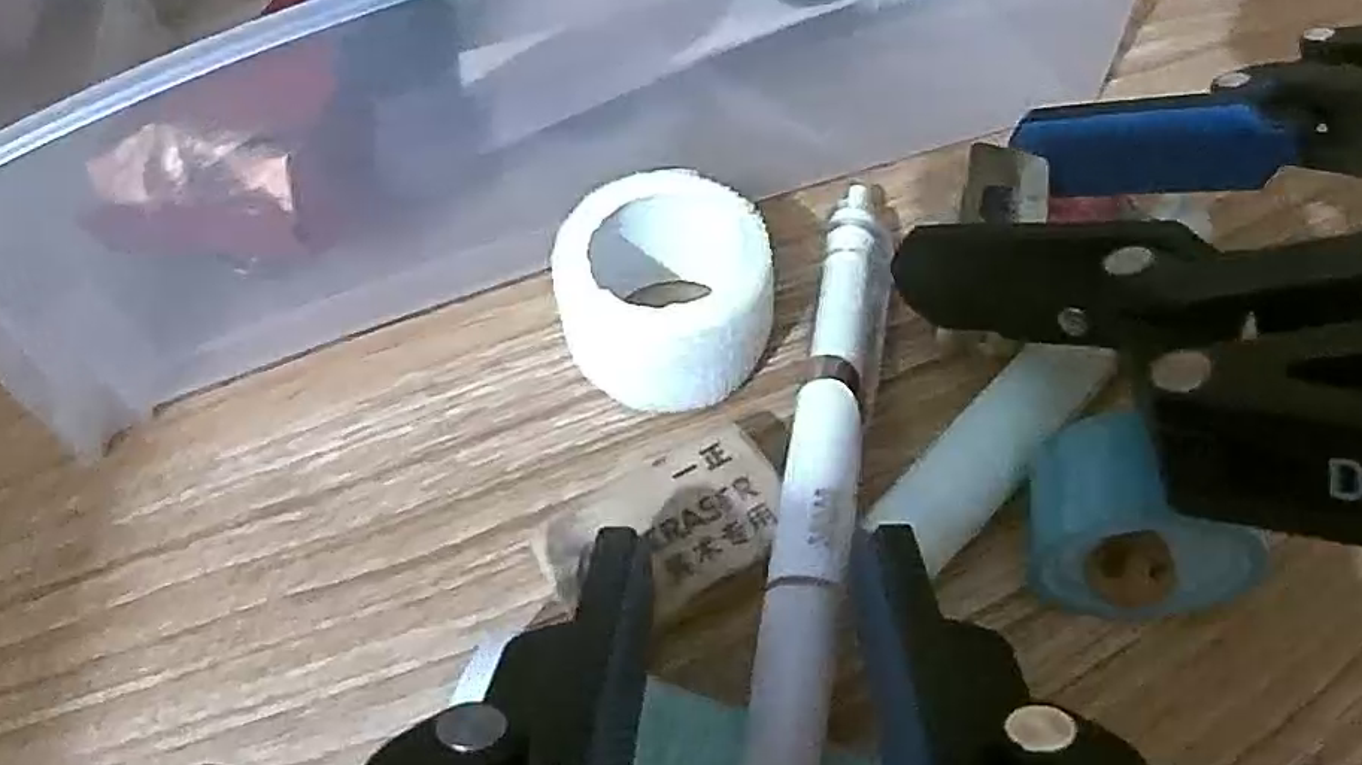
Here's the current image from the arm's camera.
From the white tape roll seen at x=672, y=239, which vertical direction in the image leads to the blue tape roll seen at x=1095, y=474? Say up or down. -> down
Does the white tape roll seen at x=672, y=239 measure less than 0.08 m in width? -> yes
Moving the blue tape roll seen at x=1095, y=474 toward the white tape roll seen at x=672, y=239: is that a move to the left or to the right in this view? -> left
